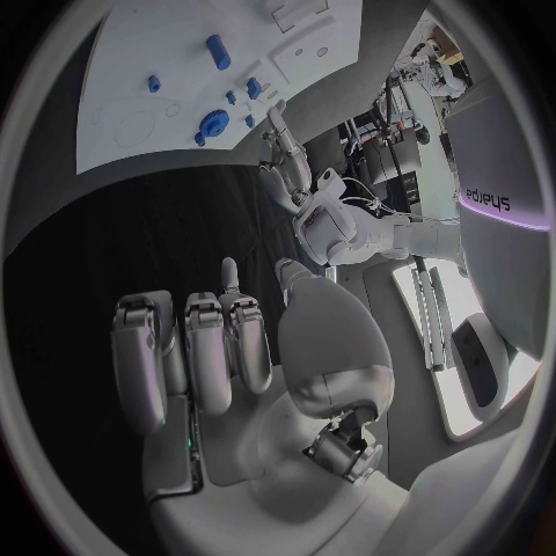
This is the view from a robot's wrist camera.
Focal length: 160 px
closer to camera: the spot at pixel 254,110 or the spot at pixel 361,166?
The spot at pixel 254,110.

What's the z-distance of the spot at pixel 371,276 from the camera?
2.20 metres.

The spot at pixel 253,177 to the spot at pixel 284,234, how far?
0.59 metres.

